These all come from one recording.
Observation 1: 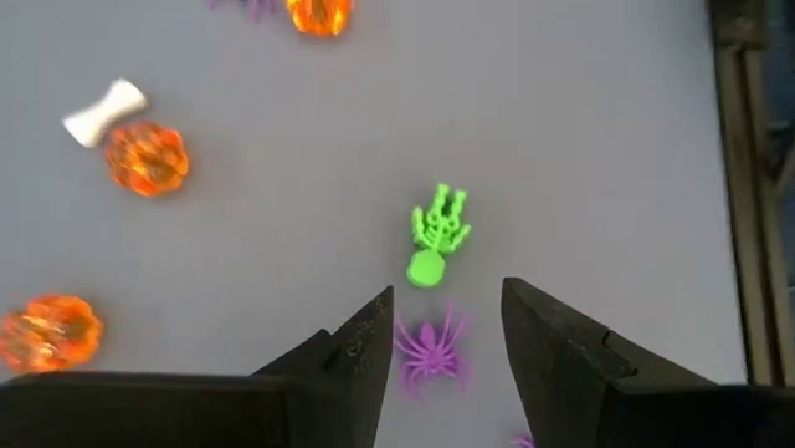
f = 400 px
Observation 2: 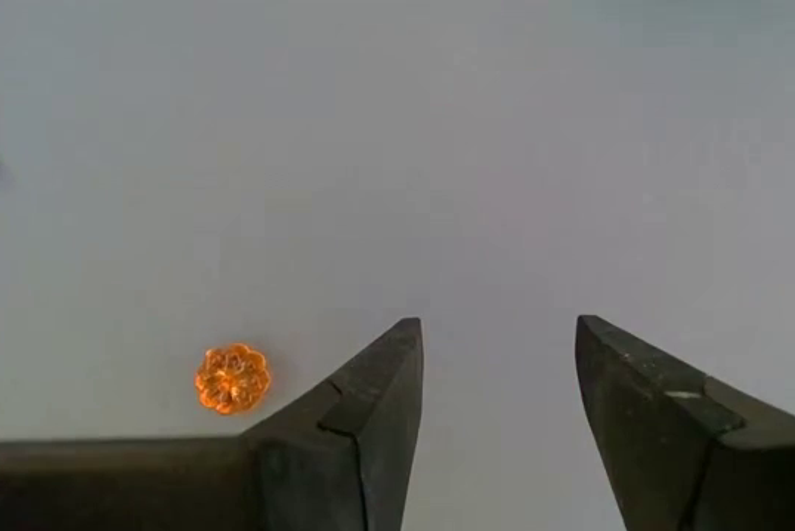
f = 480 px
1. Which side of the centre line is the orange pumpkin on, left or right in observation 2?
Left
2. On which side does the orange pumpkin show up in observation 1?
Left
